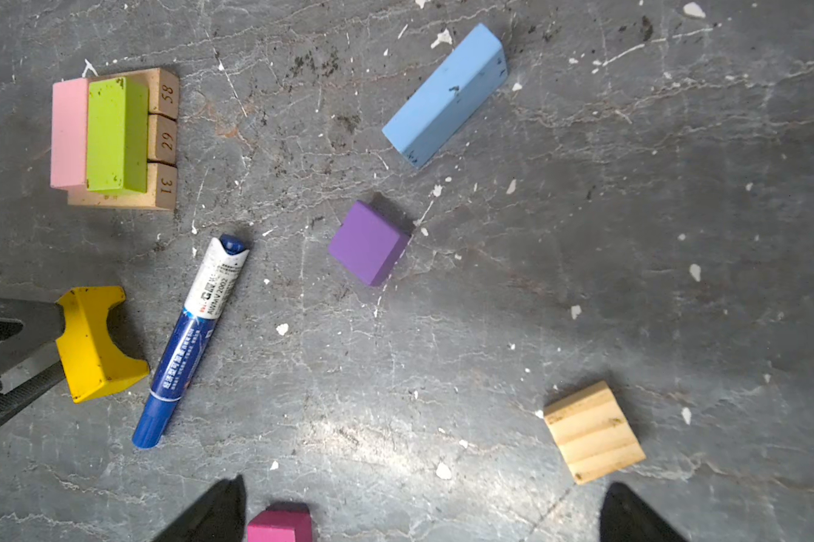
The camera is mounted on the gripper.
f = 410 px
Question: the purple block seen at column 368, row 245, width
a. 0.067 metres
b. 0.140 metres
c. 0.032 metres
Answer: c.

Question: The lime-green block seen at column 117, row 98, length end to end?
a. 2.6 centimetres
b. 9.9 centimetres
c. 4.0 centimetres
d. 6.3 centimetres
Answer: d.

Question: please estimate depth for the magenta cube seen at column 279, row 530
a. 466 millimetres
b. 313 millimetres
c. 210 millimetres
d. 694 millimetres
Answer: c.

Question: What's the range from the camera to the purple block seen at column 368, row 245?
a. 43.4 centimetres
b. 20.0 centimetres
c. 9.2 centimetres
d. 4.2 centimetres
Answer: b.

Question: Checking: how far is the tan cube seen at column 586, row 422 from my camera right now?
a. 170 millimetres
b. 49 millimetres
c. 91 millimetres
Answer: a.

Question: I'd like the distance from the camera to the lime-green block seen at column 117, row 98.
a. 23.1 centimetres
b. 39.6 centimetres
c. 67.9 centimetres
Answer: a.

